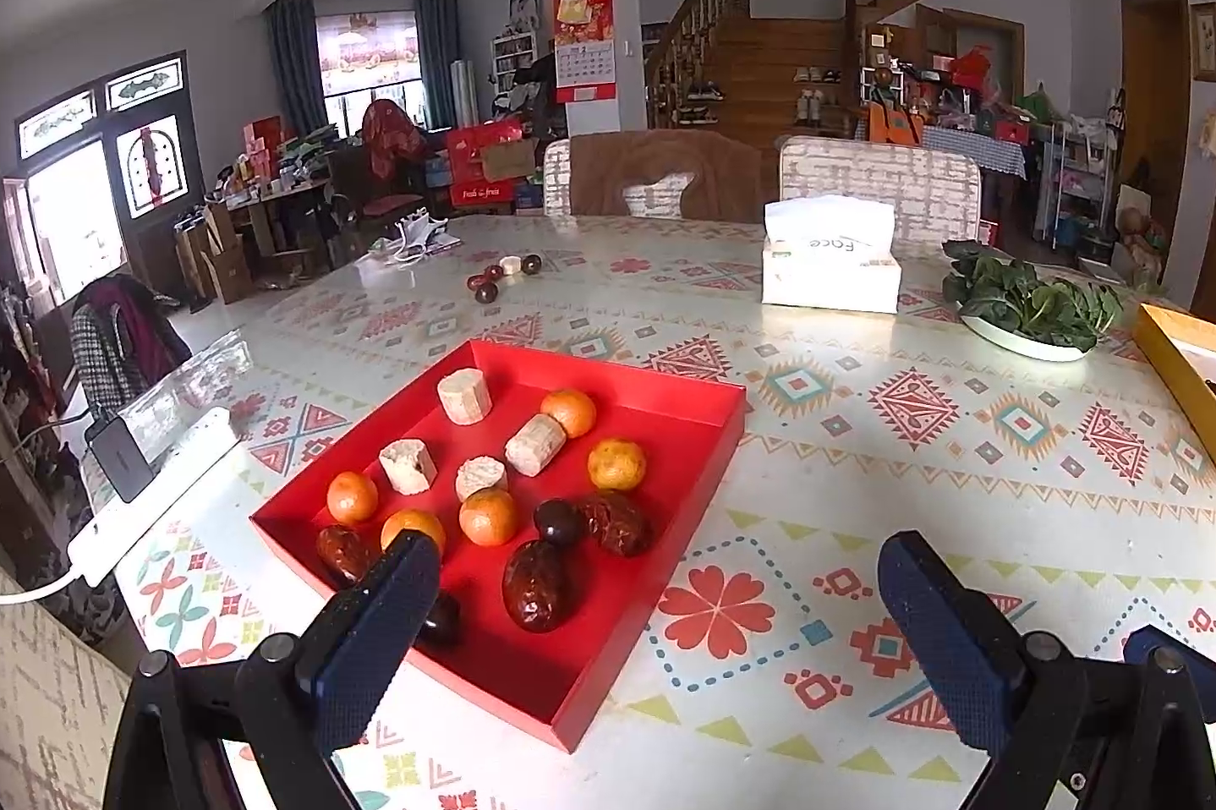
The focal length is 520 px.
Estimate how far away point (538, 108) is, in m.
2.658
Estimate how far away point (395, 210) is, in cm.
305.1
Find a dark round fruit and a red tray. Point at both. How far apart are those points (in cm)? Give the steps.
Dark round fruit: pixel (561, 522), depth ≈ 25.9 cm
Red tray: pixel (546, 683), depth ≈ 19.8 cm
Offset in the image plane ≈ 6.0 cm
Depth offset = 25.9 - 19.8 = 6.1 cm
Distance = √(offset in the image plane² + depth offset²) = √(6.0² + 6.1²) = 8.6 cm
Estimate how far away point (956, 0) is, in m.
3.105
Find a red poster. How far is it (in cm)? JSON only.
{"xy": [584, 11], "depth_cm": 218.6}
